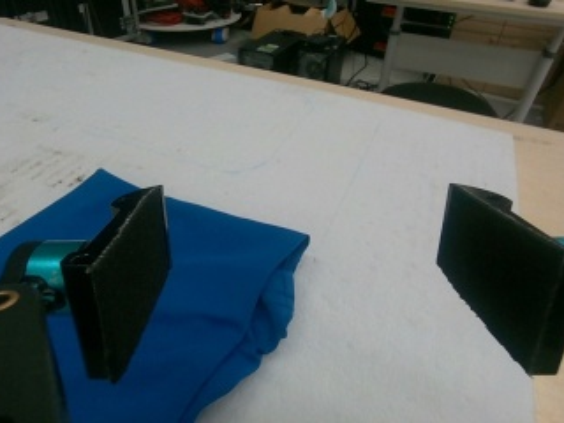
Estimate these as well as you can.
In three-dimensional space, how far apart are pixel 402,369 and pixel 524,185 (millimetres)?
roughly 244 mm
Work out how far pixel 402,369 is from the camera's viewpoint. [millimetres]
Maybe 187 mm.
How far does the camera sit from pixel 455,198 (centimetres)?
Approximately 9.9 cm.
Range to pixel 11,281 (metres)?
About 0.071 m.
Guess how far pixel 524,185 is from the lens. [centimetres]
Depth: 34.7 cm.
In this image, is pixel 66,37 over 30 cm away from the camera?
yep
